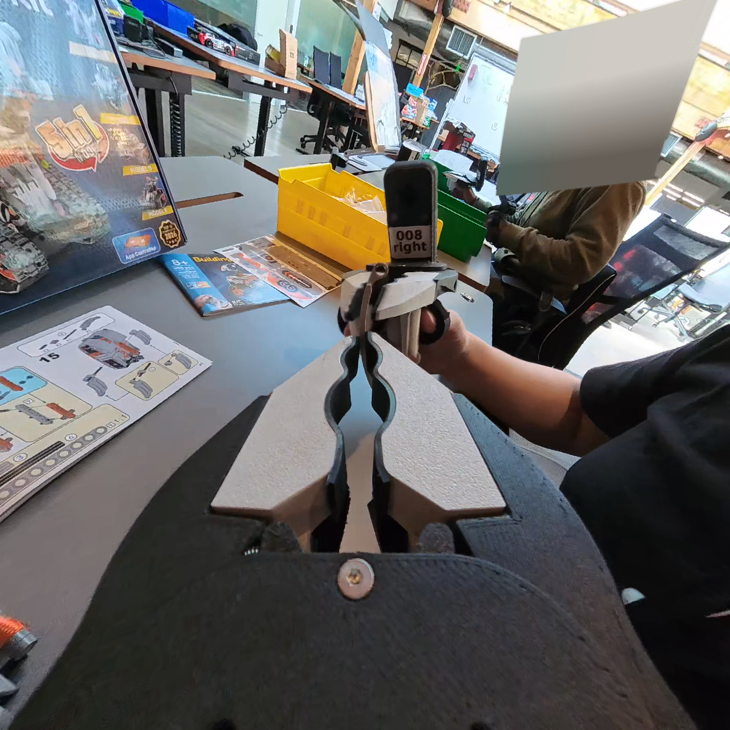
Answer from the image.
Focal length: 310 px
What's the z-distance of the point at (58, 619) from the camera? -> Roughly 16.2 centimetres
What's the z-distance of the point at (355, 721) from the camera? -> Roughly 3.7 centimetres
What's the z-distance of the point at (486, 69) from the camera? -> Roughly 295.7 centimetres
